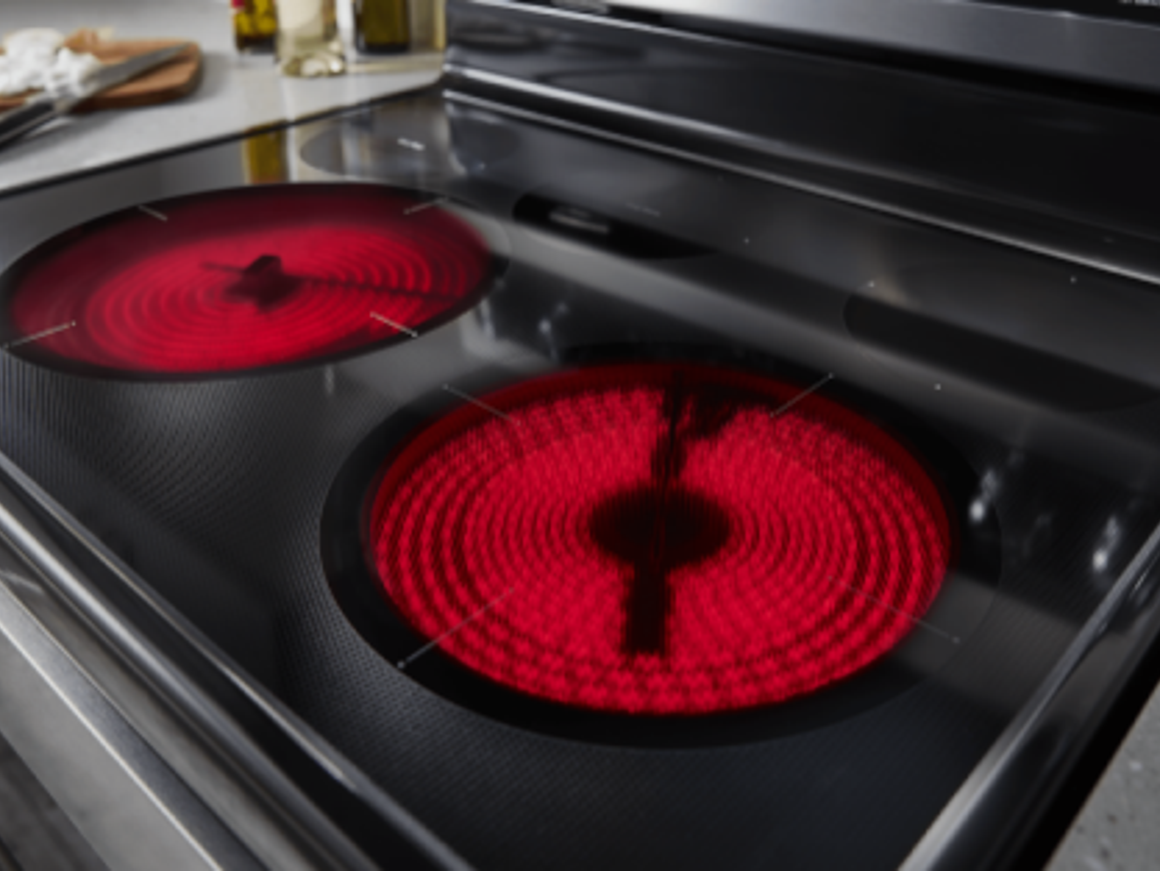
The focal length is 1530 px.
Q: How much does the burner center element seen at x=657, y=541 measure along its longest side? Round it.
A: 0.26m
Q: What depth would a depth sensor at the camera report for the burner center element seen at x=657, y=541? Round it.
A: 0.69m
